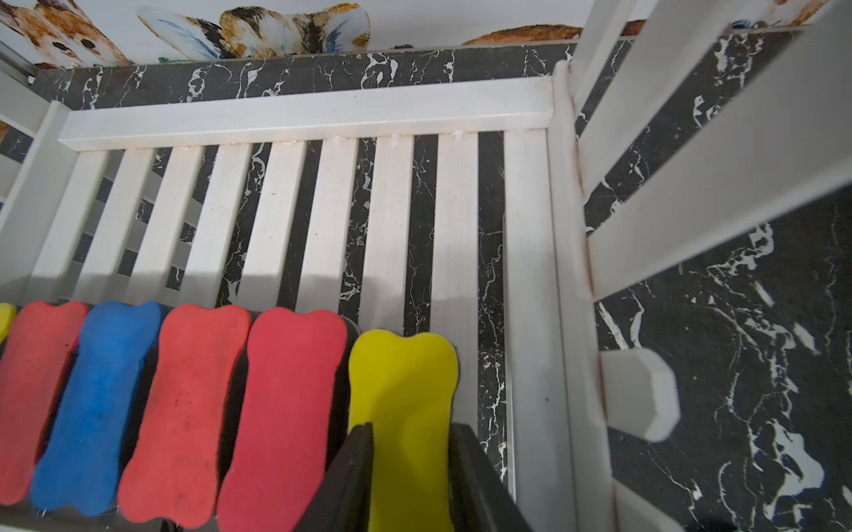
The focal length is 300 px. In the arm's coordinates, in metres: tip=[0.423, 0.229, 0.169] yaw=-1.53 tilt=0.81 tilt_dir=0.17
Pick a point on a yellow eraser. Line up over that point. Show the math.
Yellow eraser: pixel (403, 377)
Where the gripper would land: (415, 439)
Gap right in the image ≈ -0.003 m
Gap up in the image ≈ 0.017 m
Image right, in the arm's axes = (cos(yaw), sin(yaw)) = (cos(-1.53), sin(-1.53)) = (0.041, -0.999)
Image up, in the arm's axes = (-sin(yaw), cos(yaw)) = (0.999, 0.041)
Move = gap right · image right + gap up · image up = -0.003 · (0.041, -0.999) + 0.017 · (0.999, 0.041) = (0.017, 0.004) m
Goal = tip + move = (0.423, 0.229) + (0.017, 0.004) = (0.440, 0.233) m
Distance to move = √(0.017² + 0.004²) = 0.017 m
Lined up before moving (within 0.02 m)? 0.017 < 0.02, so yes
